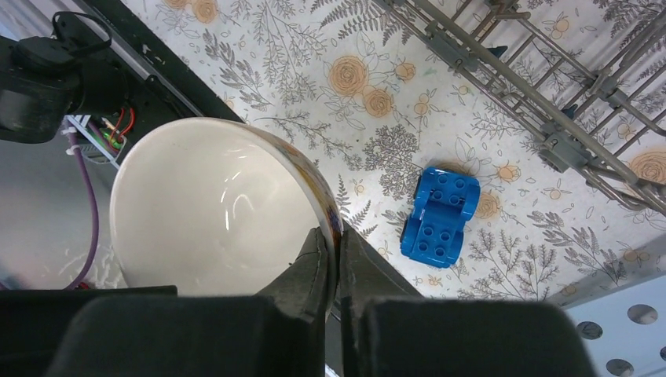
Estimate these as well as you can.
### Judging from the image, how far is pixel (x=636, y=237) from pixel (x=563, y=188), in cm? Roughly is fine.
approx. 8 cm

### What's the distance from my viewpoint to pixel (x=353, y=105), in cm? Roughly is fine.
approx. 35 cm

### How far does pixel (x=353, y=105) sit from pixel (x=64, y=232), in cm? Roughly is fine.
approx. 46 cm

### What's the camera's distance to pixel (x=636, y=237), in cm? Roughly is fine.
approx. 31 cm

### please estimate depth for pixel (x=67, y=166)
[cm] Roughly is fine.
approx. 46 cm

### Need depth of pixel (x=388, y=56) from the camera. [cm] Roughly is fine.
approx. 33 cm

